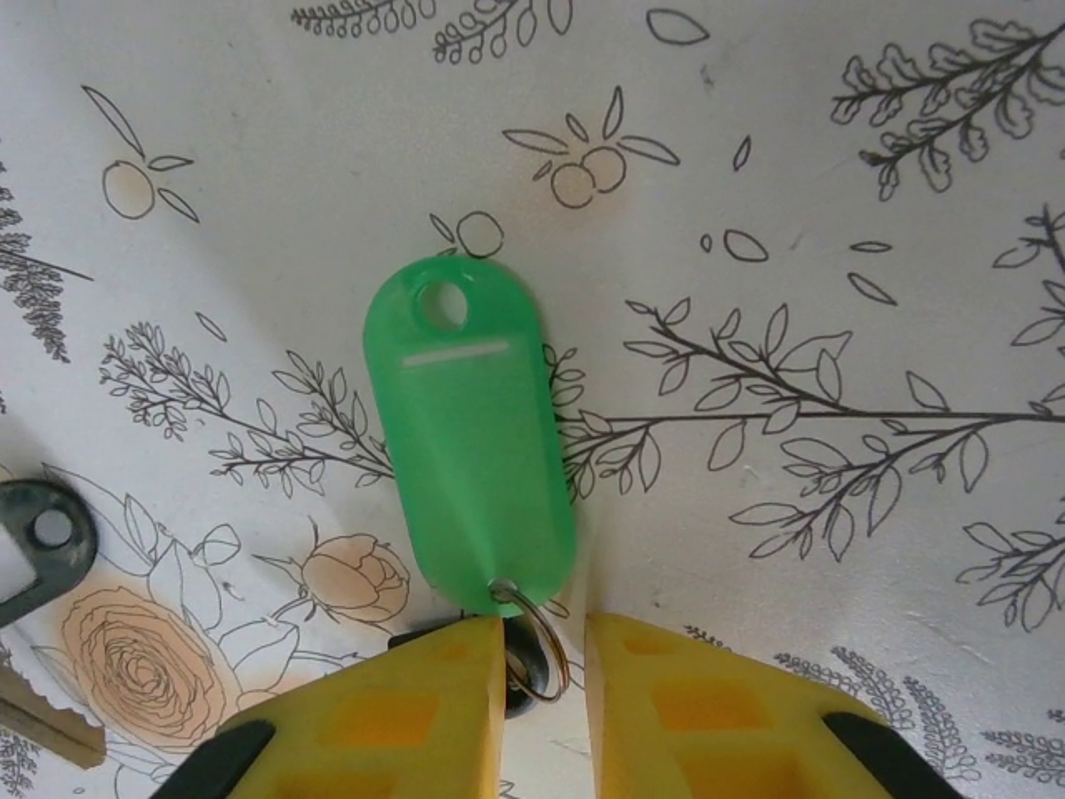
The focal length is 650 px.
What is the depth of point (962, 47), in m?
0.06
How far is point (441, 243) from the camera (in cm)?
8.0
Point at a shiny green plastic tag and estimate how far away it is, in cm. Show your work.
Position in the image: (460, 382)
Edge pixels: (438, 257), (499, 613)
Size in pixels = sqrt((499 - 438)^2 + (613 - 257)^2) = 361 px
True size ≈ 4.8 cm
Distance = focal length * true size / size in pixels = 650 * 4.8 / 361 = 8.6 cm
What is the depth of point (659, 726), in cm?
6.2
